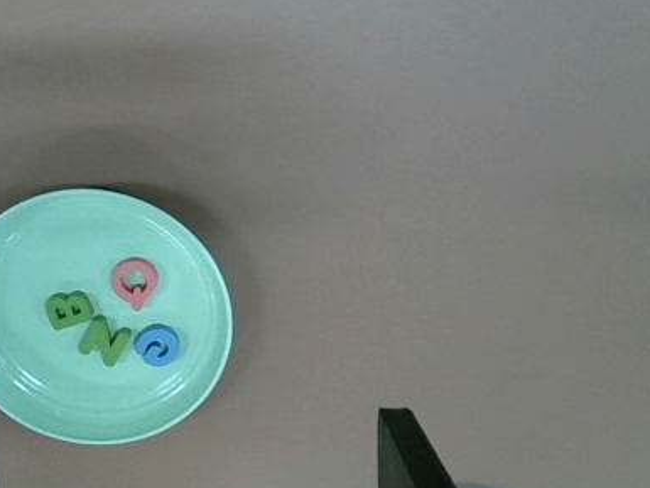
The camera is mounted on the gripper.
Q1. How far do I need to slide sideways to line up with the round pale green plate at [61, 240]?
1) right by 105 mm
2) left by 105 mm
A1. 2

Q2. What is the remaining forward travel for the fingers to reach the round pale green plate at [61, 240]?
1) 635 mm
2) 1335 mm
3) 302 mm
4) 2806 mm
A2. 3

